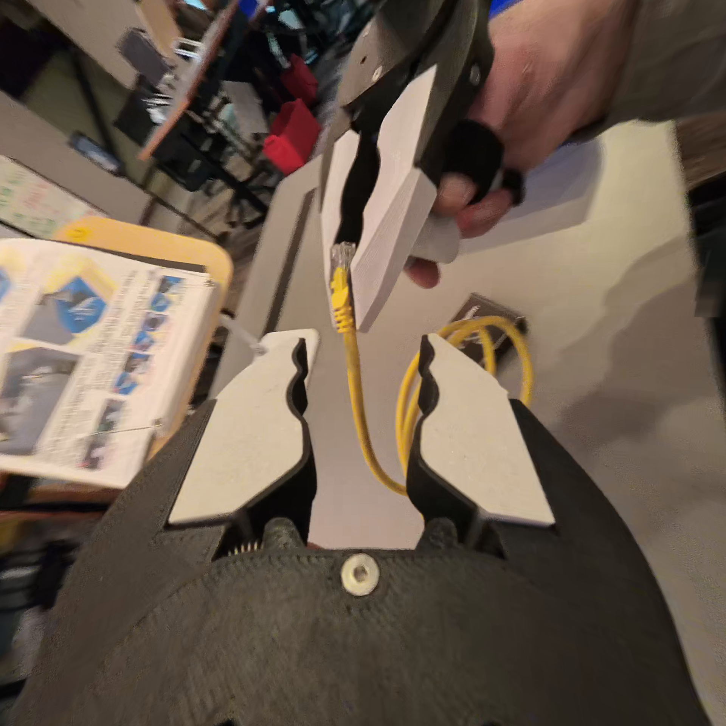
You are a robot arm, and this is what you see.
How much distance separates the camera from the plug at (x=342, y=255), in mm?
135 millimetres
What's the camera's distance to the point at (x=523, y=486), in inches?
2.6 inches
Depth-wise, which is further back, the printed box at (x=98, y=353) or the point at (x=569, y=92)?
The printed box at (x=98, y=353)
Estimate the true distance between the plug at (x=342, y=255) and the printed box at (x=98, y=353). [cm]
40.5 centimetres
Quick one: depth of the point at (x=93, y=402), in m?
0.363 metres
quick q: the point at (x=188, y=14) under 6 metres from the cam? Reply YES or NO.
YES
